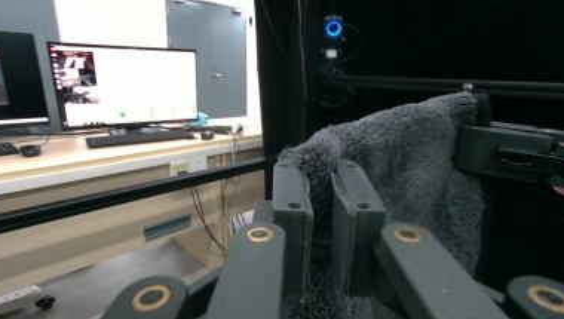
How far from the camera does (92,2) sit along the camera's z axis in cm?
324.8

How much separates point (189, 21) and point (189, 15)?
0.243 ft

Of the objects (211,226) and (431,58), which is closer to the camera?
(431,58)

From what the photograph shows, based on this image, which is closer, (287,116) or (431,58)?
(431,58)

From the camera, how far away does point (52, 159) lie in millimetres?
1124

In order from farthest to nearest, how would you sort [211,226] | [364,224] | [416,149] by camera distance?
1. [211,226]
2. [416,149]
3. [364,224]

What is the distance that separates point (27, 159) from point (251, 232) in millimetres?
1360

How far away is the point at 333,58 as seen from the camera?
1.29 metres

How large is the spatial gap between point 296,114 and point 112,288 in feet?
4.03

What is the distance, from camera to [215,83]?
16.111 feet

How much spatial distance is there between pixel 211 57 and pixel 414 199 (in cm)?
497.0

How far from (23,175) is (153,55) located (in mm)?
758

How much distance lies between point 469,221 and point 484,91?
0.91 metres

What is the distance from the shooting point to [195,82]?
1634 millimetres

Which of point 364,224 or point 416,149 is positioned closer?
point 364,224

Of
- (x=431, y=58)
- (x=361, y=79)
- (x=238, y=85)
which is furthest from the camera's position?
(x=238, y=85)

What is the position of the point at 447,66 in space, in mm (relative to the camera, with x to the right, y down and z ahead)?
(528, -298, 1028)

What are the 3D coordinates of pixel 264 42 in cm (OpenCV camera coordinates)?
(-6.4, -43.6, 120.7)

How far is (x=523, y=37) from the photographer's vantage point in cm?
87.1

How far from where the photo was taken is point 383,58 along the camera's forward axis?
1.18 m

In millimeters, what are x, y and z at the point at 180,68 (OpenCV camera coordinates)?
(-495, -441, 1576)

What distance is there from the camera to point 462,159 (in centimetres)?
17.1

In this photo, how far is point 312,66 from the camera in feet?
4.21
